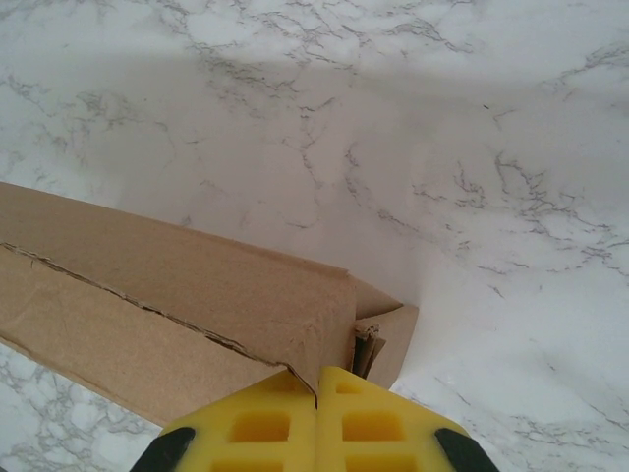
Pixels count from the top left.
Operator: Give me the depth of the surface at column 510, row 187. A rough figure will do.
Robot: Approximately 0.25 meters.
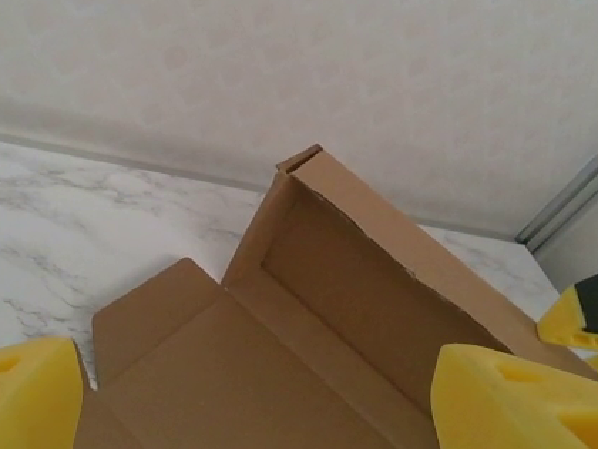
Operator: Give me the depth of the surface at column 523, row 148. A rough figure will do.
Robot: Approximately 0.77 meters.
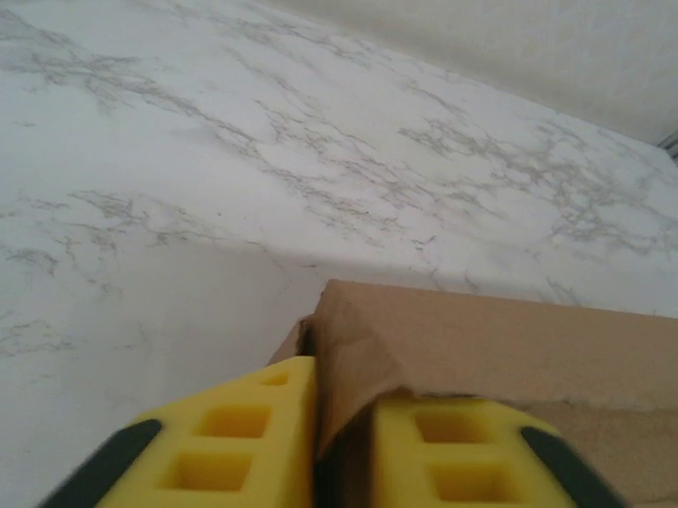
Operator: Give me the depth of the surface at column 163, row 304. A rough figure will do.
Robot: Approximately 0.25 meters.
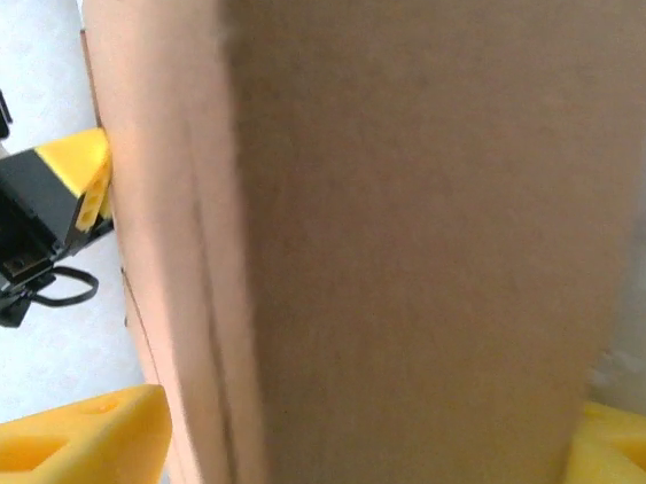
Operator: Give me the depth of the surface at column 395, row 457. A rough figure will do.
Robot: Approximately 0.06 meters.
